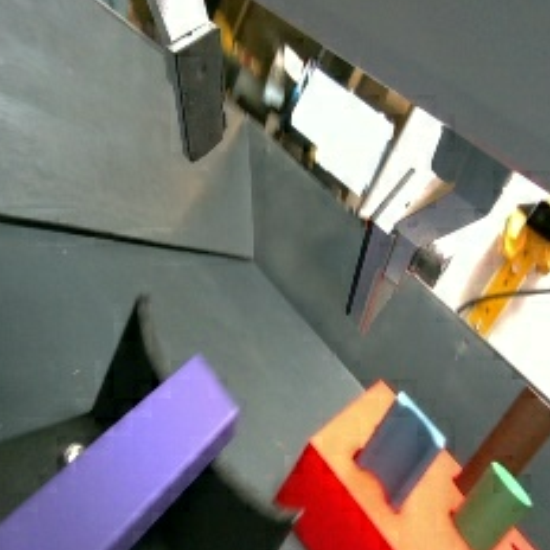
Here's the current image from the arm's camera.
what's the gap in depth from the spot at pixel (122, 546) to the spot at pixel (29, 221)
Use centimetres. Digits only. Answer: 18.2
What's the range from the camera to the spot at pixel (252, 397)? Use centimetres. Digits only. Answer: 35.7
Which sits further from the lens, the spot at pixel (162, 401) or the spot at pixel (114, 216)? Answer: spot at pixel (114, 216)
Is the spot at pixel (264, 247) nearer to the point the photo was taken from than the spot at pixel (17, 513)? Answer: No.
